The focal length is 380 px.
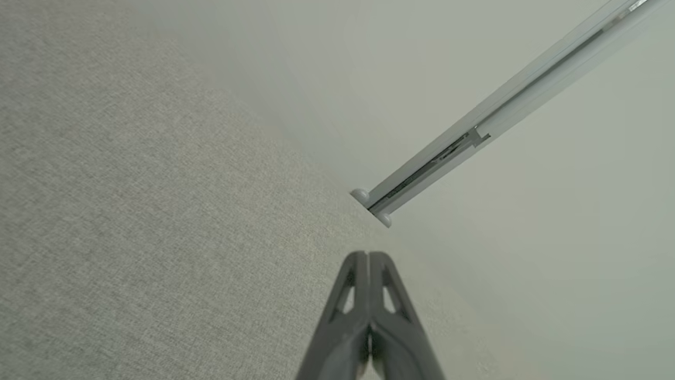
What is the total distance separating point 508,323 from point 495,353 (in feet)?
1.744

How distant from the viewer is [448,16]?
0.639 metres

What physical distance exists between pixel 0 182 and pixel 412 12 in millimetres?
606

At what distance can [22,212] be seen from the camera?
18.8cm

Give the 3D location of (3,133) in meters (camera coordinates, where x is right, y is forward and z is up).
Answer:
(-0.169, 0.209, 0.029)

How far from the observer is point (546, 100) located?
0.664 m

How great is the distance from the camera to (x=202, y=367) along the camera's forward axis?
0.633 feet

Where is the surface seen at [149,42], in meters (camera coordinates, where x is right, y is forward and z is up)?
(-0.169, 0.377, 0.133)

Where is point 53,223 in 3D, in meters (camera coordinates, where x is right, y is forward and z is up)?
(-0.137, 0.193, -0.017)

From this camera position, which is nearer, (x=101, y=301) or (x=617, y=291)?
(x=101, y=301)

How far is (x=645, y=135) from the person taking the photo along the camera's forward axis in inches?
25.88

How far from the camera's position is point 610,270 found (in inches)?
31.48

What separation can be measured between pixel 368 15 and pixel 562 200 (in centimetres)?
52.1

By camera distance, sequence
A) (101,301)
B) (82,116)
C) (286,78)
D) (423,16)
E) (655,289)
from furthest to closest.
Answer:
(655,289) → (286,78) → (423,16) → (82,116) → (101,301)

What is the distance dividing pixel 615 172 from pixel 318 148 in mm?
593

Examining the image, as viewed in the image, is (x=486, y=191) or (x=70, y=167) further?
(x=486, y=191)

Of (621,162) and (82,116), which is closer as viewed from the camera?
(82,116)

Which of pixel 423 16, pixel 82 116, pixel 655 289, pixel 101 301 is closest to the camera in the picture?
pixel 101 301

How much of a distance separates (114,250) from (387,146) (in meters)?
0.612

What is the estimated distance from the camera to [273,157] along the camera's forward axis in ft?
1.278

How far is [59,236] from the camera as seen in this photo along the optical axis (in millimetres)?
191

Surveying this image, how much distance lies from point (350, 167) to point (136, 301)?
62.5 cm

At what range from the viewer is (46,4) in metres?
0.306
